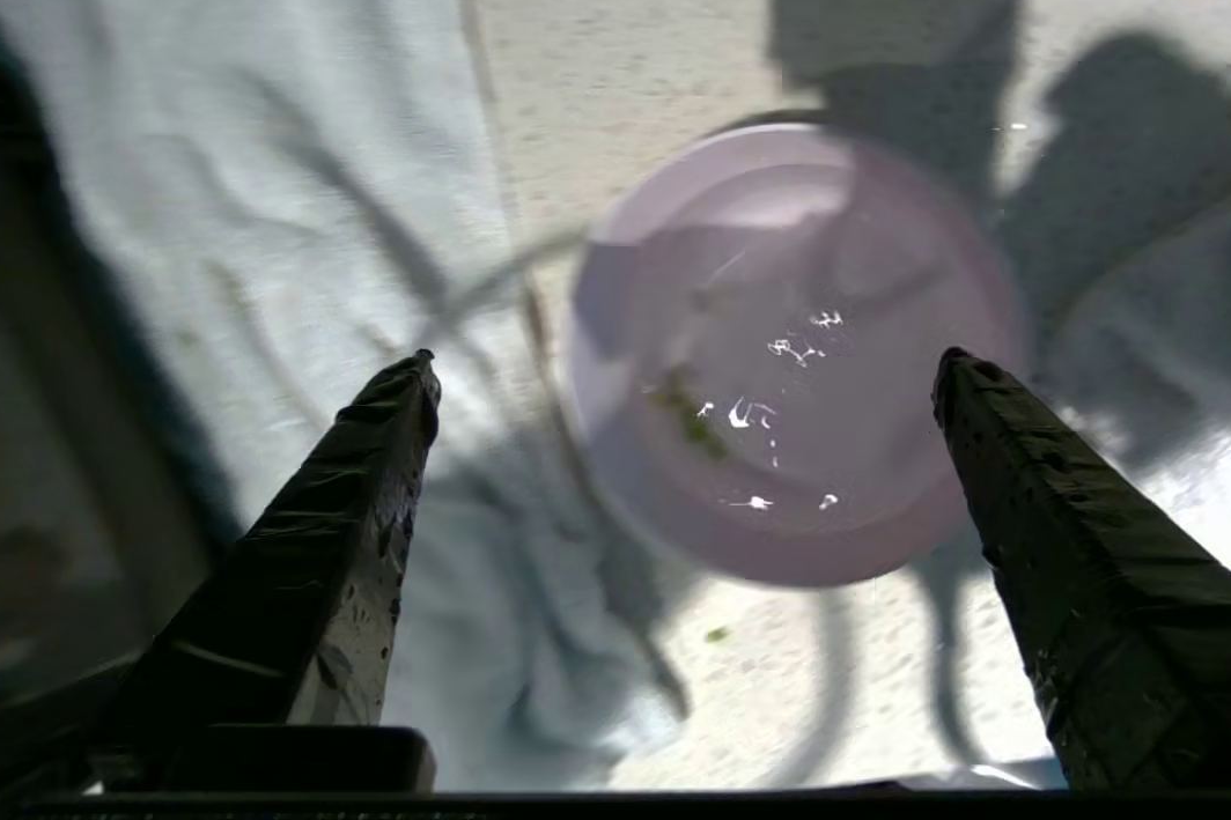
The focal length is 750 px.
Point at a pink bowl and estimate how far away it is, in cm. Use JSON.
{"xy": [796, 268], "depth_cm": 23.0}
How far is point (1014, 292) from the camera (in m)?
0.212
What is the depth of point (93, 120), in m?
0.302
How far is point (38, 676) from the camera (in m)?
0.266
